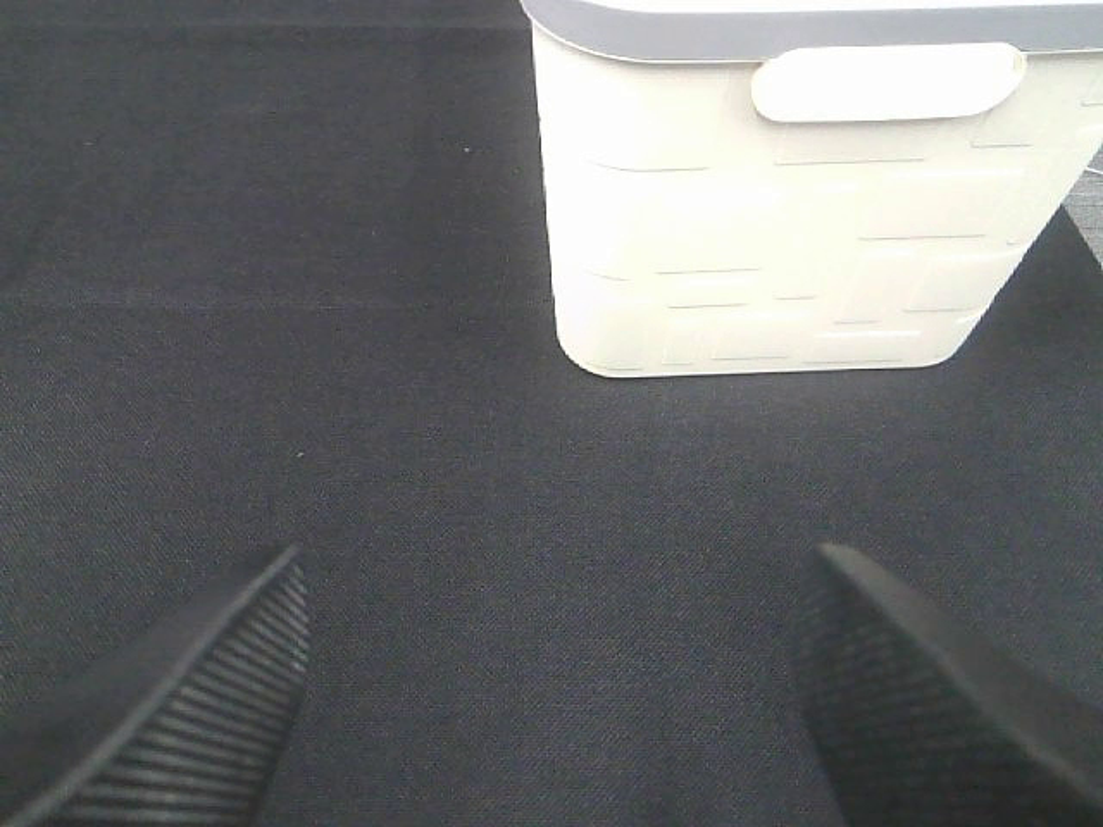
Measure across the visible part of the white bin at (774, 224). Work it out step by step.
Physical span ≈ 19.7 cm
Edge pixels: (545, 188), (1071, 188)
Span in the image = 1071 - 545 = 526 px
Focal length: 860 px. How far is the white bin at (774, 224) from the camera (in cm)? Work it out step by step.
Distance from the camera = focal length * physical span / span in the image = 860 * 19.7 / 526 = 32.2 cm
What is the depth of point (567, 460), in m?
0.397
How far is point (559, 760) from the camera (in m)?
0.316
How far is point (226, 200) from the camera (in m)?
0.504
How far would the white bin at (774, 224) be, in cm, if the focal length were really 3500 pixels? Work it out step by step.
Distance from the camera = focal length * physical span / span in the image = 3500 * 19.7 / 526 = 131.1 cm
